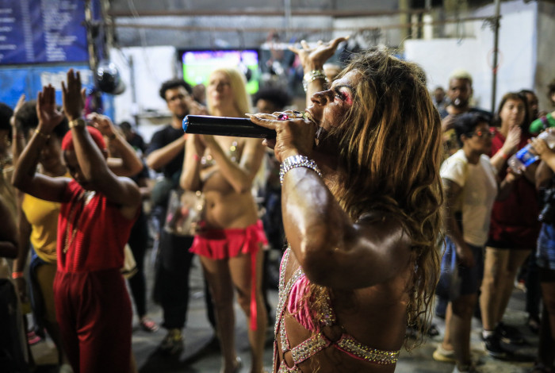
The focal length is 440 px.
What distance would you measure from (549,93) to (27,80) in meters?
7.04

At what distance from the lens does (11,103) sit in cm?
675

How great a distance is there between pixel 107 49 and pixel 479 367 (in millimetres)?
6522

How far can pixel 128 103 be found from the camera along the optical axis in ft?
31.5

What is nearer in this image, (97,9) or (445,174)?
(445,174)

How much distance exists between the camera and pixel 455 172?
2990mm

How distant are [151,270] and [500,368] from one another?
4296 mm

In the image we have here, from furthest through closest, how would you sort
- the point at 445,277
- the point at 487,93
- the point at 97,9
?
1. the point at 487,93
2. the point at 97,9
3. the point at 445,277

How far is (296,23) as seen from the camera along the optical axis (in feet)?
32.2

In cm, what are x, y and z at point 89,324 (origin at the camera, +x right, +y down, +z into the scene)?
(-89, 65, 209)

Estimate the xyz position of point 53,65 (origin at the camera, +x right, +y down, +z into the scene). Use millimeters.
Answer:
(-3489, -1883, 6867)

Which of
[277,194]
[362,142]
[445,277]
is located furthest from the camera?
[277,194]

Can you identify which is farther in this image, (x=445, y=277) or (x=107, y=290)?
(x=445, y=277)

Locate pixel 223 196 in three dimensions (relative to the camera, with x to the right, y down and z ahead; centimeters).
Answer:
(-36, 7, 300)

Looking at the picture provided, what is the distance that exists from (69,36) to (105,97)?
113cm

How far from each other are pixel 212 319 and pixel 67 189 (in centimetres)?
203

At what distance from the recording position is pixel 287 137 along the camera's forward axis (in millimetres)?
1093

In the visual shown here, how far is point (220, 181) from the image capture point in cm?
301

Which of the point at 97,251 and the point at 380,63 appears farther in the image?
the point at 97,251

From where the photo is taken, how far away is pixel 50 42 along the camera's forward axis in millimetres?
6805

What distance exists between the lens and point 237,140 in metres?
3.11

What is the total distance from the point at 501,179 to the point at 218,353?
2713mm

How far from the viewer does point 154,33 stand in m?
9.68
